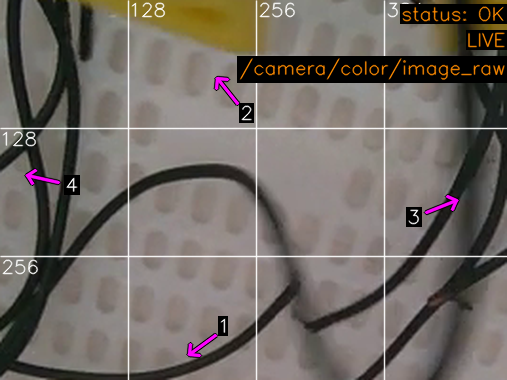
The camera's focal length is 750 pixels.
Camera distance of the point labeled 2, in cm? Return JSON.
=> {"value_cm": 19.3}
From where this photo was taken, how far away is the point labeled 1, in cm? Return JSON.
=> {"value_cm": 20.4}
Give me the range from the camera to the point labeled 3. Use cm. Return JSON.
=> {"value_cm": 18.9}
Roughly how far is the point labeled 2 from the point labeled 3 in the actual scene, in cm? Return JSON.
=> {"value_cm": 6.7}
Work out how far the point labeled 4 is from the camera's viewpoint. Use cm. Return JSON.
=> {"value_cm": 20.3}
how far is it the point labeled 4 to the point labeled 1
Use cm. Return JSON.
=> {"value_cm": 6.2}
